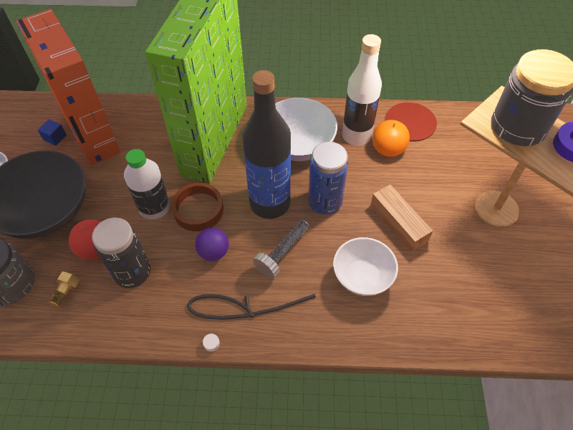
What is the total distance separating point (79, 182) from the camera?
970mm

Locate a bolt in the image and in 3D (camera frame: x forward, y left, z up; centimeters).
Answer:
(278,251), at (89.2, 1.3, -6.2)

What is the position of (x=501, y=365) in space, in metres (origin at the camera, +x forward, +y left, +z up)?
(0.819, -0.330, -0.230)

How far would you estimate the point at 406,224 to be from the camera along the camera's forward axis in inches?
36.02

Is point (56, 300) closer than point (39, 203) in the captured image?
Yes

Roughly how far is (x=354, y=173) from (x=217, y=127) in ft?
0.89

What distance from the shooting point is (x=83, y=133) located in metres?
0.97

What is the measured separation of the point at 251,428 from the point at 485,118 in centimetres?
113.5

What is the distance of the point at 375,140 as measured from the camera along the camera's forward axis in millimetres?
1013

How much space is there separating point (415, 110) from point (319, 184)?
34.3 cm

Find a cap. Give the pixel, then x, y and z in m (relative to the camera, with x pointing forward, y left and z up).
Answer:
(210, 342), at (0.828, 0.117, -0.198)

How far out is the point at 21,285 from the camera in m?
0.86

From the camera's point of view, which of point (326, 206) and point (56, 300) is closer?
point (56, 300)

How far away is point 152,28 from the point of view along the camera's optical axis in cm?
254.0

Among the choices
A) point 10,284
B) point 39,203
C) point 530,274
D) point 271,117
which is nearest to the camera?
point 271,117

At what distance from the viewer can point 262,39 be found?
249.1 centimetres

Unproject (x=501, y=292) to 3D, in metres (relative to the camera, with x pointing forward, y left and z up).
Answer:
(0.884, -0.356, -0.129)

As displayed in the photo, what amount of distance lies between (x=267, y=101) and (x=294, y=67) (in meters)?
1.71

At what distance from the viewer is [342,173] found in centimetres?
87.7
